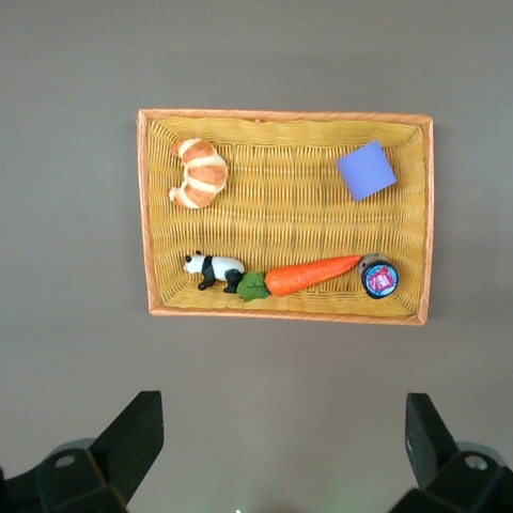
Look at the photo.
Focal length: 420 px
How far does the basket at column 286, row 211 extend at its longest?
I'd say 39.8 cm.
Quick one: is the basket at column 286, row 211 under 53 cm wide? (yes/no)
yes
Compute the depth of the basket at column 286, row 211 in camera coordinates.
62.2 cm.
